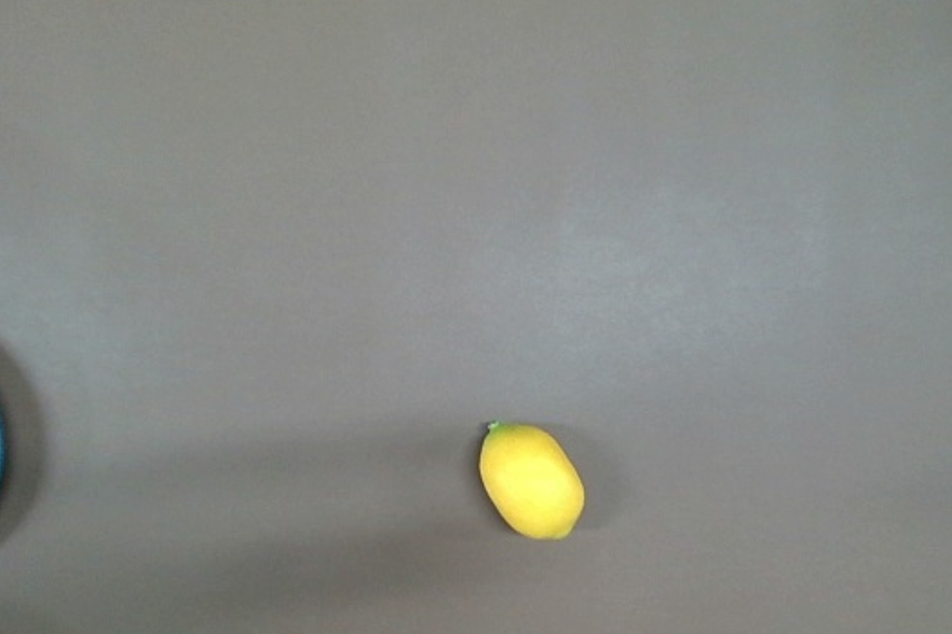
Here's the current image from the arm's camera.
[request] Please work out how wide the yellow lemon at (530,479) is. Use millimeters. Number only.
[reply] 61
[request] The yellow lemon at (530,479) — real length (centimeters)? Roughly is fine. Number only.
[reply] 9
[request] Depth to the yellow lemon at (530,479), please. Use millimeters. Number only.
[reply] 478
